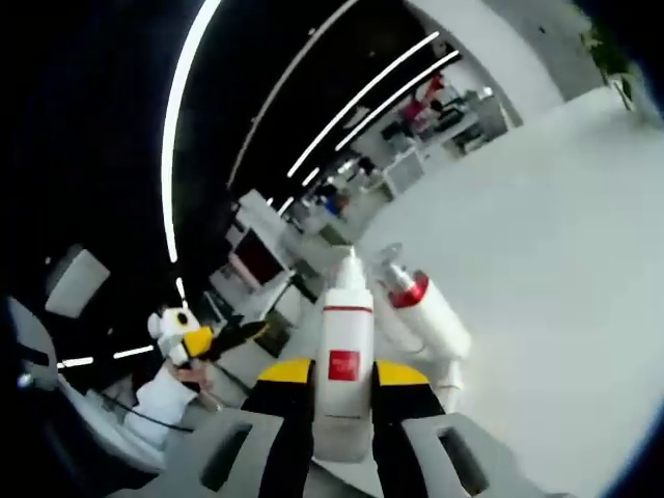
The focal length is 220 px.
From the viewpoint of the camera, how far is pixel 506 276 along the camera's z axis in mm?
260

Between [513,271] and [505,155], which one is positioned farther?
[505,155]

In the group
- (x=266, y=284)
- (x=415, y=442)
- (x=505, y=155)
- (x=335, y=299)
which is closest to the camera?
(x=415, y=442)

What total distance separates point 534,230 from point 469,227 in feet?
0.576

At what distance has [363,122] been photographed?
4096 millimetres

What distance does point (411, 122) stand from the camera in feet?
12.729

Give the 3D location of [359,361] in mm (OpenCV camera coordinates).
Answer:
(7, 49, 98)

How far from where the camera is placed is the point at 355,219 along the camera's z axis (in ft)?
10.070

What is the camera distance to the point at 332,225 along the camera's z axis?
133.22 inches

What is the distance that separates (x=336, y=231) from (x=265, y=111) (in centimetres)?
215.9

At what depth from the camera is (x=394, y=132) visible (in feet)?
13.343

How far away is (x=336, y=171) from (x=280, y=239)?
2.022 m

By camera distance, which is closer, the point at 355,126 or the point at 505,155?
the point at 505,155

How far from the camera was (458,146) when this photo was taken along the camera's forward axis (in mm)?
2097

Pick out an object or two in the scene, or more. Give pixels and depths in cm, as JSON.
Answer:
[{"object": "red-collared bottle", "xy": [415, 301], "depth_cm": 19.2}, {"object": "red label", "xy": [343, 354], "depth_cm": 10.0}, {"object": "penguin toy", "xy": [176, 332], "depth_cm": 24.3}]

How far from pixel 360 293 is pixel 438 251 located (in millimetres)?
405

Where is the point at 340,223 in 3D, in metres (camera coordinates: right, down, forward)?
(-0.075, -0.538, 3.256)

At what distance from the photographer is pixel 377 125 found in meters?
4.071
